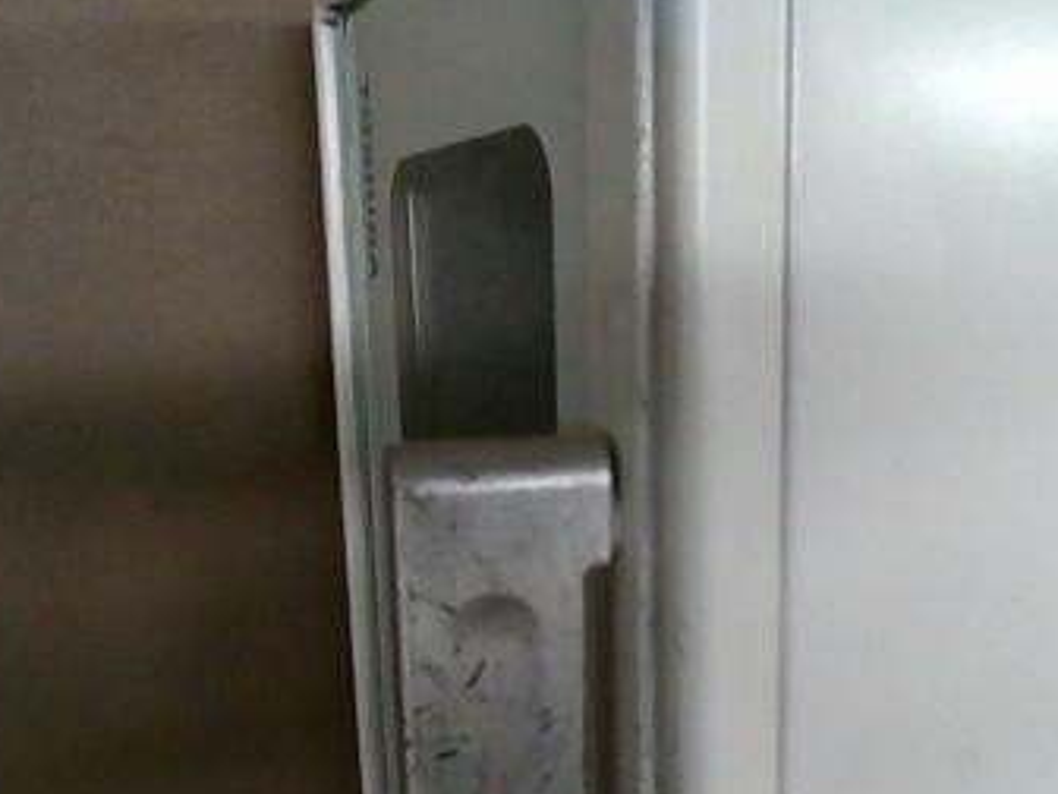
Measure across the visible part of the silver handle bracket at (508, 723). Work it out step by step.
Physical size ≈ 2.2 cm
Edge pixels: (404, 728), (586, 721)
Size in the image = √((586 − 404)² + (728 − 721)²) = 182 px
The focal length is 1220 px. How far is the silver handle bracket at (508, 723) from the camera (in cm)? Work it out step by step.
Distance = focal length × physical size / size in the image = 1220 × 2.2 / 182 = 14.7 cm
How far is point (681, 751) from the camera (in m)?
0.140
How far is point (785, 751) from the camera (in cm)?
14.6
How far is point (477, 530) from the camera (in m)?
0.136
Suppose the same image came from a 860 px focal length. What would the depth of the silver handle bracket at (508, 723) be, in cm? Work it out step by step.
Distance = focal length × physical size / size in the image = 860 × 2.2 / 182 = 10.4 cm
